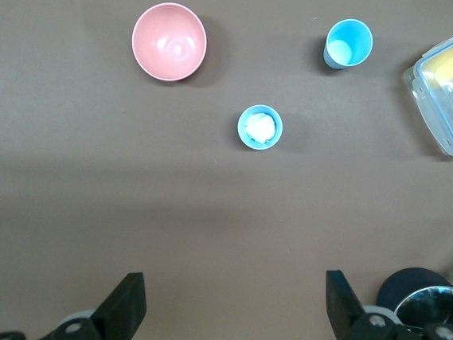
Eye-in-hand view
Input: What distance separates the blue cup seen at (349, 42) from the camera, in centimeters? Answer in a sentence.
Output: The distance from the camera to the blue cup seen at (349, 42) is 57.0 centimeters.
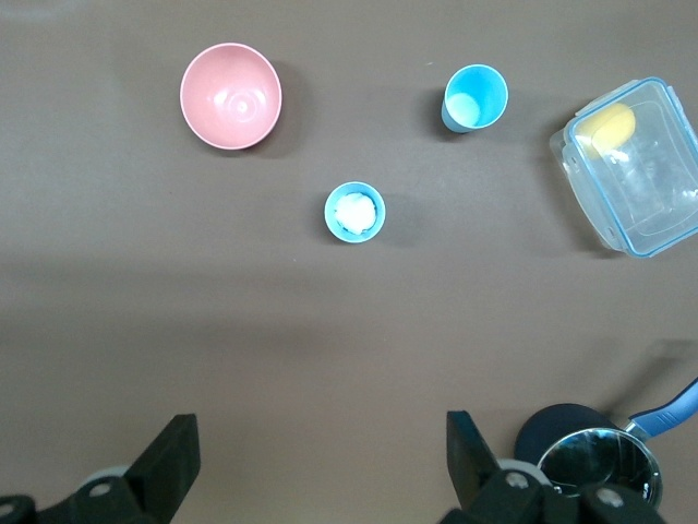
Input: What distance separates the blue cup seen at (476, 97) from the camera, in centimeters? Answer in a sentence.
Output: The distance from the camera to the blue cup seen at (476, 97) is 57.4 centimeters.
